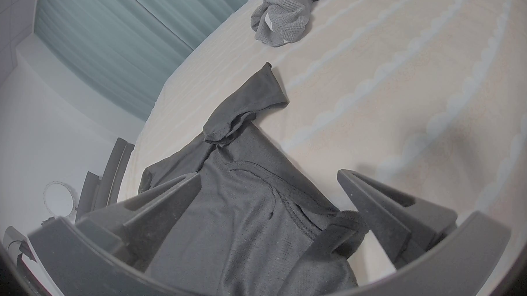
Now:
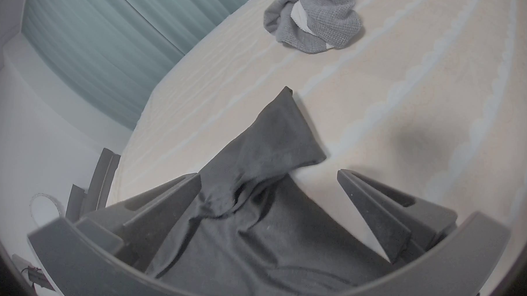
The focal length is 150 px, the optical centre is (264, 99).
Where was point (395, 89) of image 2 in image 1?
[312, 65]
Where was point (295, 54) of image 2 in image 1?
[266, 47]
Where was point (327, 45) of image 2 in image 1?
[284, 41]
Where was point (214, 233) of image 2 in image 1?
[204, 157]
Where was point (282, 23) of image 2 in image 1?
[259, 26]
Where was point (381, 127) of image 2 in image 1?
[297, 86]
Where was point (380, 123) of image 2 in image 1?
[297, 85]
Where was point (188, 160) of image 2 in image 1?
[194, 123]
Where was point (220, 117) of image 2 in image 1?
[217, 93]
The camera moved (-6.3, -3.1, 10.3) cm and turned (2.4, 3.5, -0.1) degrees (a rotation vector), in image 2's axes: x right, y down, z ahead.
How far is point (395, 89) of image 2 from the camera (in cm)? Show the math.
In image 1: (312, 65)
Lens distortion: too large to triangulate
Estimated depth ≈ 11.0 cm
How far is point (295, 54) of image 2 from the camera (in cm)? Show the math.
In image 1: (266, 47)
Lens distortion: small
Without the rotation = (266, 47) rotated by (-2.4, -3.5, 0.1) degrees = (257, 54)
Shift in x = 257 − 295 = -38 px
Pixels from centre = 257 − 264 = -7 px
Depth = (focal length × move right − pixels from centre × move ahead) / shift = (150 × (-6.3) − (-7) × 10.3) / (-38) = (-945 − (-72.1)) / (-38) = -872.9 / (-38) = 23.0 cm
